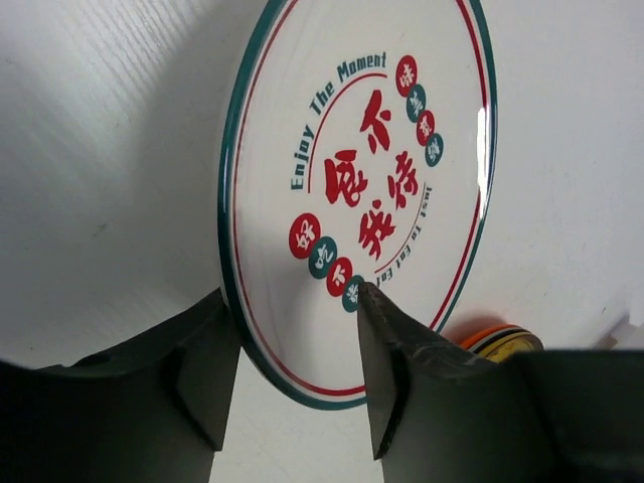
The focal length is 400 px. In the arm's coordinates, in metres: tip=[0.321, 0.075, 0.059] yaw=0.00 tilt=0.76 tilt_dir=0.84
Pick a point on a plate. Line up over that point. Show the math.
Plate: at (356, 171)
Going straight down, the gripper lands at: (295, 286)
Offset right in the image ≈ 0.039 m
Offset up in the image ≈ 0.038 m
Image right, in the arm's axes = (cos(yaw), sin(yaw)) = (cos(0.00), sin(0.00)) = (1.000, 0.000)
Image up, in the arm's axes = (-sin(yaw), cos(yaw)) = (0.000, 1.000)
Move = offset right × image right + offset up × image up = 0.039 × (1.000, 0.000) + 0.038 × (0.000, 1.000) = (0.039, 0.038) m
New position = tip + move = (0.321, 0.075) + (0.039, 0.038) = (0.360, 0.113) m
Distance to move = √(0.039² + 0.038²) = 0.054 m
Lined up already (within 0.02 m)? 0.054 ≥ 0.02, so no
